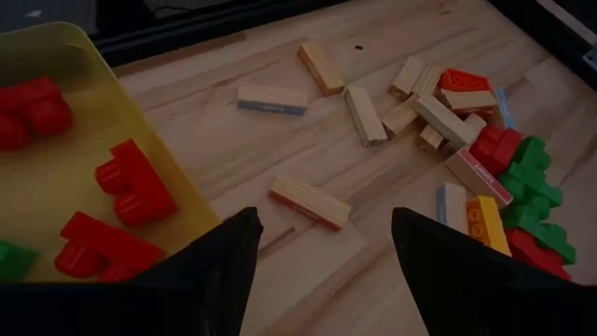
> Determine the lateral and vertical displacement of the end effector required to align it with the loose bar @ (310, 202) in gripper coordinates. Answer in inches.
Left: 0.1 in; down: 2.6 in
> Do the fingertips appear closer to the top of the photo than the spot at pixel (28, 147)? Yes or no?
No
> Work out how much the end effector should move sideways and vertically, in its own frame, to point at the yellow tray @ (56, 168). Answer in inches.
Left: 8.5 in; down: 1.1 in
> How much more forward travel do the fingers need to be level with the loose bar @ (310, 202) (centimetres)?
Approximately 15.4 cm
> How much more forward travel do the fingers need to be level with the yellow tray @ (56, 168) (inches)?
Approximately 5.5 in
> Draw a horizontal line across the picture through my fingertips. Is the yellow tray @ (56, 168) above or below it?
Above
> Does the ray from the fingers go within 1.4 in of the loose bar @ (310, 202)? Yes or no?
No
